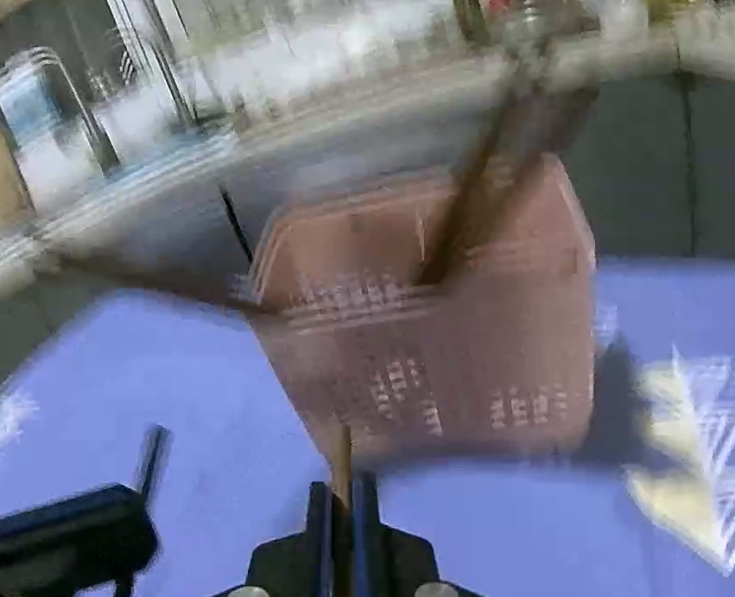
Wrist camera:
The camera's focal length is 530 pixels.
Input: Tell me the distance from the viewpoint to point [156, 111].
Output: 45.3 inches
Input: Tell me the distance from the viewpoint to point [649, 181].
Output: 31.3 inches
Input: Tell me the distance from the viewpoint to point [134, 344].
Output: 20.3 inches
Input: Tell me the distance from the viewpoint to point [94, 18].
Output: 43.3 inches
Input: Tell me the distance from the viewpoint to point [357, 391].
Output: 10.6 inches
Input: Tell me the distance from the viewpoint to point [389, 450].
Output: 11.5 inches
